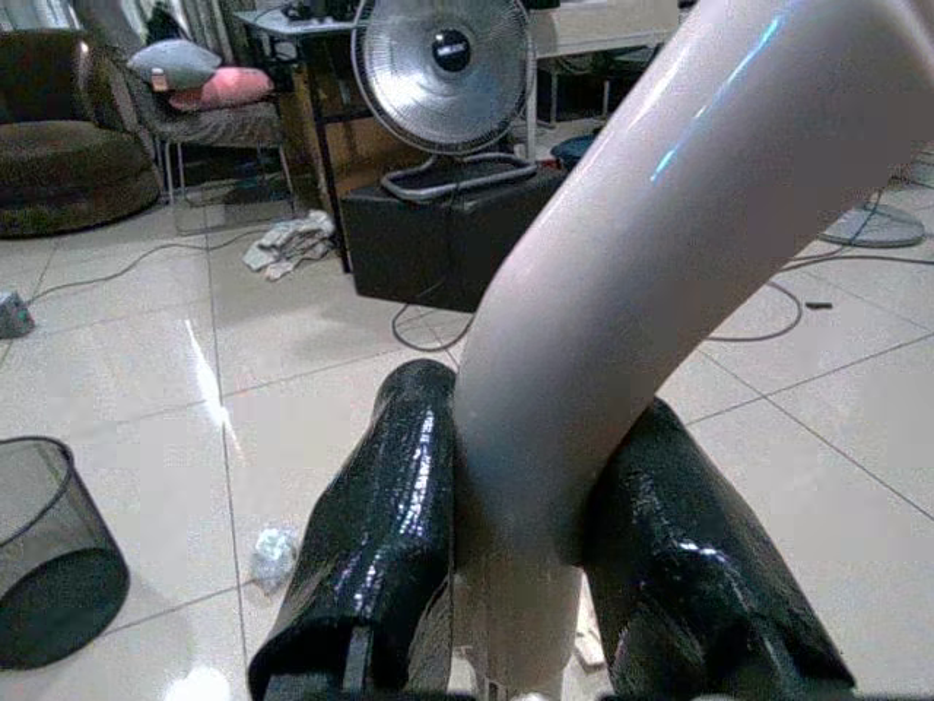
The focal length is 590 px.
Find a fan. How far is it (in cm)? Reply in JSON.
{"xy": [442, 66], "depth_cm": 135.4}
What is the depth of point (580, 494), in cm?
7.1
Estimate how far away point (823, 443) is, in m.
1.049
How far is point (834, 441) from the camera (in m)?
1.050
